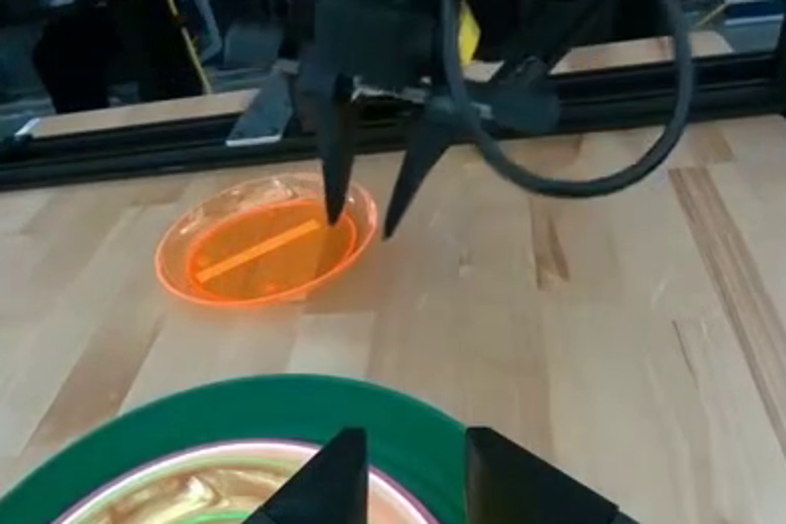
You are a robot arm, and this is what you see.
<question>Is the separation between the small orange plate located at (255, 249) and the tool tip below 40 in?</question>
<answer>Yes</answer>
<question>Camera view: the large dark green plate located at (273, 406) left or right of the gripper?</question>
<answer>left</answer>
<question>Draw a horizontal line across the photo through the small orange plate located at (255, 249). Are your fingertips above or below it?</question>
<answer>Below</answer>
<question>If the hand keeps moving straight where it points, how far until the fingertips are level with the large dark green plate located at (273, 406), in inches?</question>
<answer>7</answer>
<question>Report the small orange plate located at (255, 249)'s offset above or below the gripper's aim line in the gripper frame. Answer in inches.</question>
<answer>down: 2</answer>
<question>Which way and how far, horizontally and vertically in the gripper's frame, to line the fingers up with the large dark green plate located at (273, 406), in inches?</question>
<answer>left: 2; down: 3</answer>
